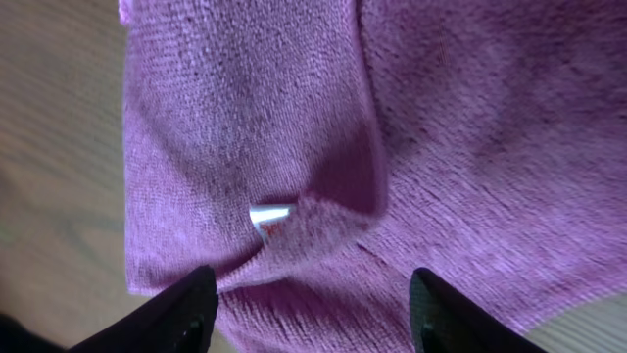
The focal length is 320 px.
The vertical component of the cloth at (416, 117)'s offset from the gripper axis, in the wrist image, is 4 cm up.
The approach-axis offset between the TCP and the cloth at (416, 117) is 4 cm.
Horizontally, the cloth at (416, 117) is offset from the gripper to the right.
